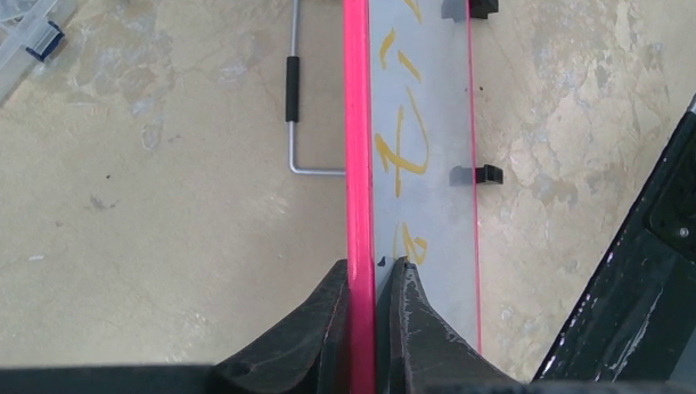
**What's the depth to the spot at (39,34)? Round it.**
~35 cm.

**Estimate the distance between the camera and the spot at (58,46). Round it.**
~38 cm.

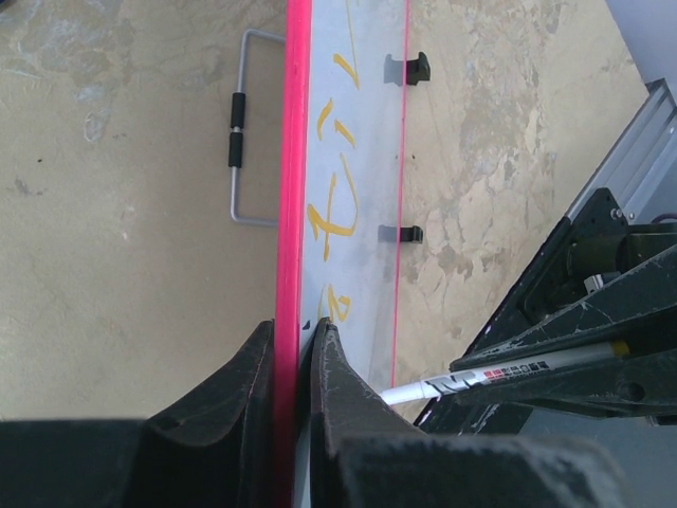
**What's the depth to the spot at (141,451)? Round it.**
~4 cm.

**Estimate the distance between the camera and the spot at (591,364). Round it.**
~20 cm.

